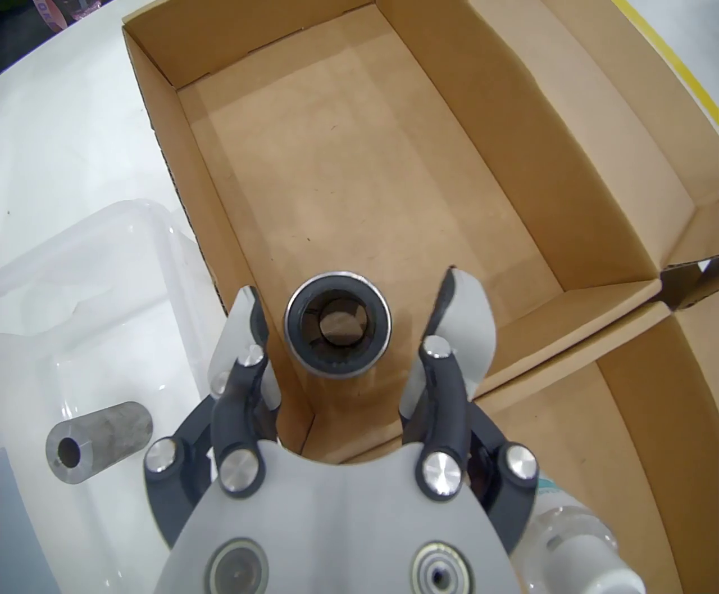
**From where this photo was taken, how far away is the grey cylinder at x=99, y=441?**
It's about 15.2 centimetres away.

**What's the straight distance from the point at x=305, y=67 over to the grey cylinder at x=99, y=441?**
My estimate is 31.6 centimetres.

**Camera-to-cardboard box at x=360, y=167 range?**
That's 21.1 centimetres.

